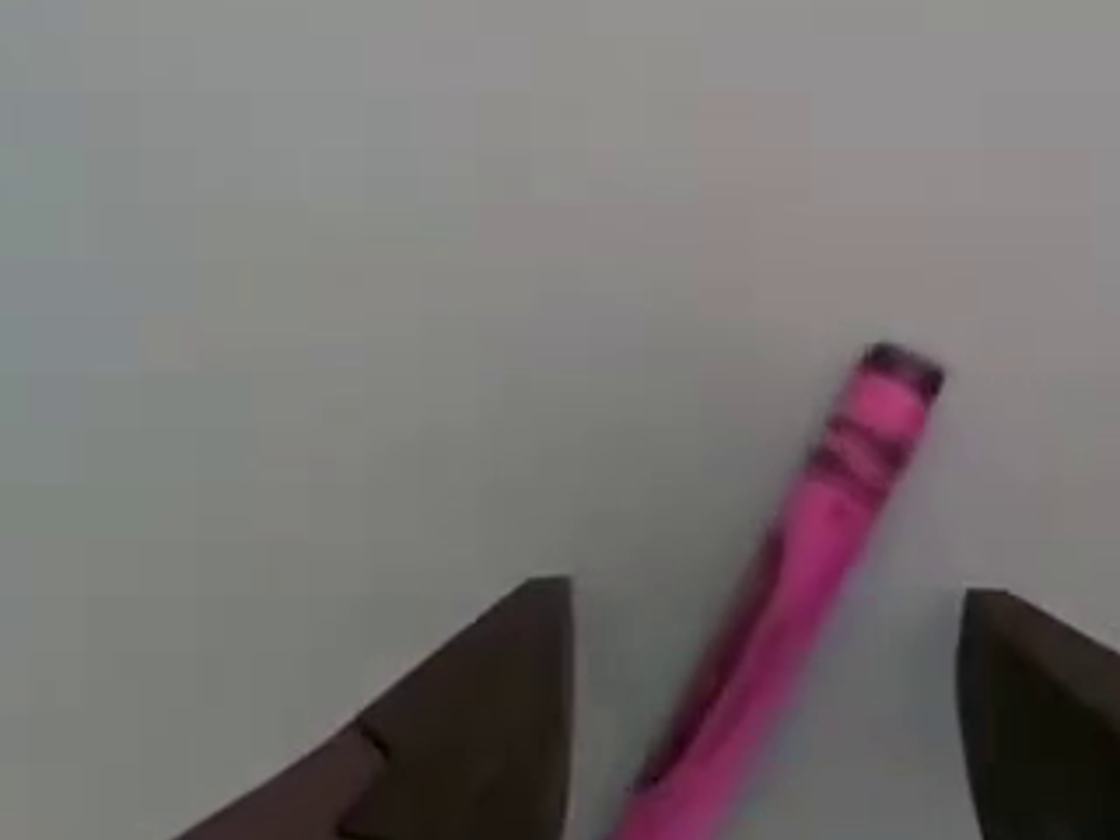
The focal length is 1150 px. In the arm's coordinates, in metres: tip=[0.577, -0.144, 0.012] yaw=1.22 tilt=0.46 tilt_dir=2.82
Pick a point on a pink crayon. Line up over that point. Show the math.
Pink crayon: pixel (775, 617)
Spot straight below the gripper: (772, 647)
Gap right in the image ≈ 0.000 m
Gap up in the image ≈ 0.003 m
Image right, in the arm's axes = (cos(yaw), sin(yaw)) = (cos(1.22), sin(1.22)) = (0.344, 0.939)
Image up, in the arm's axes = (-sin(yaw), cos(yaw)) = (-0.939, 0.344)
Move = gap right × image right + gap up × image up = 0.000 × (0.344, 0.939) + 0.003 × (-0.939, 0.344) = (-0.003, 0.001) m
Target = tip + move = (0.577, -0.144) + (-0.003, 0.001) = (0.574, -0.143) m
Length of the move = √((-0.003)² + 0.001²) = 0.003 m
Lined up before the move (within 0.02 m)? 0.003 < 0.02, so yes
